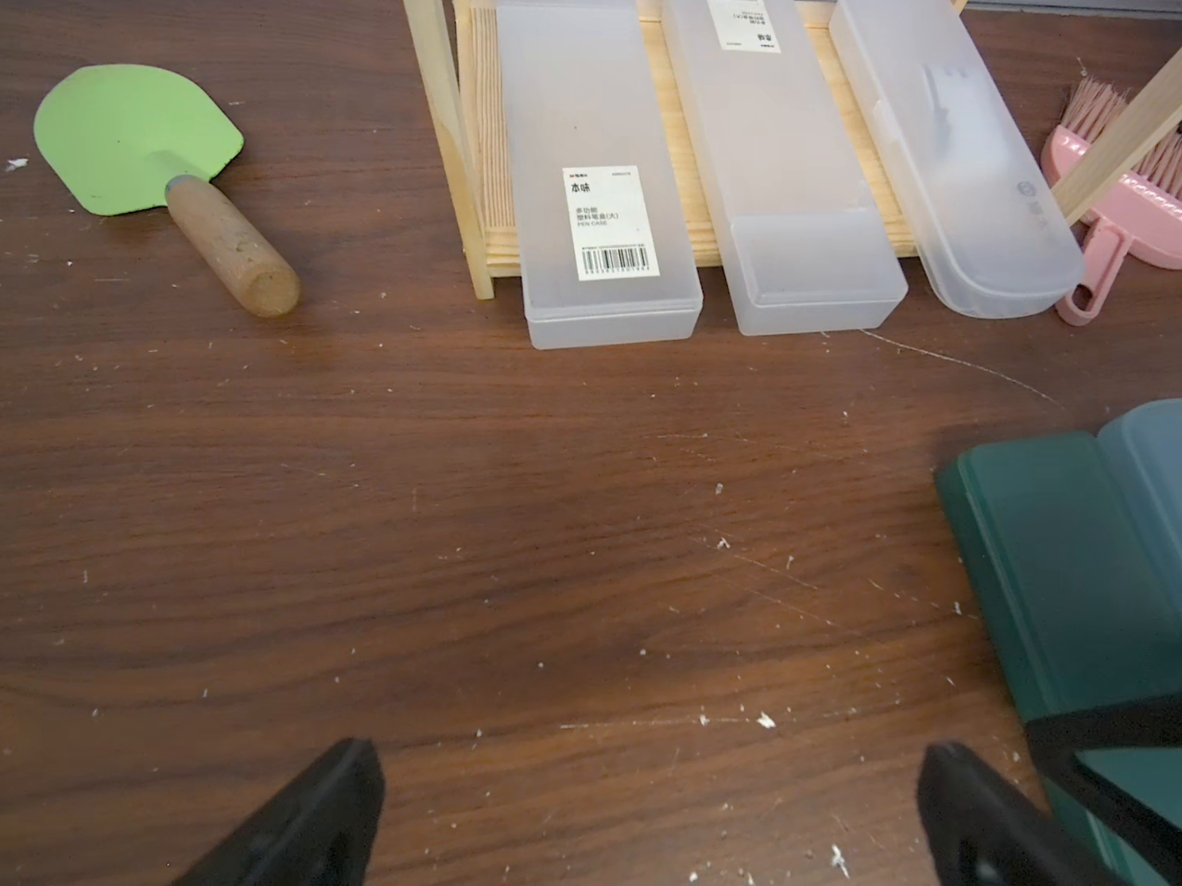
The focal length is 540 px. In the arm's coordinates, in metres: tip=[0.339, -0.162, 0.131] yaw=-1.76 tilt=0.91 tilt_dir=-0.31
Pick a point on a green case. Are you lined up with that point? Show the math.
Green case: pixel (1063, 577)
Going straight down, the gripper lands at: (605, 725)
Gap right in the picture ~ 0.189 m
Gap up in the picture ~ 0.052 m
Picture right, in the arm's axes = (cos(yaw), sin(yaw)) = (cos(-1.76), sin(-1.76)) = (-0.188, -0.982)
Picture up, in the arm's axes = (-sin(yaw), cos(yaw)) = (0.982, -0.188)
Move = gap right * picture right + gap up * picture up = 0.189 * (-0.188, -0.982) + 0.052 * (0.982, -0.188) = (0.016, -0.195) m
New position = tip + move = (0.339, -0.162) + (0.016, -0.195) = (0.355, -0.357) m
Distance to move = sqrt(0.016**2 + (-0.195)**2) = 0.196 m
Lined up (within 0.02 m)? 0.196 >= 0.02, so no
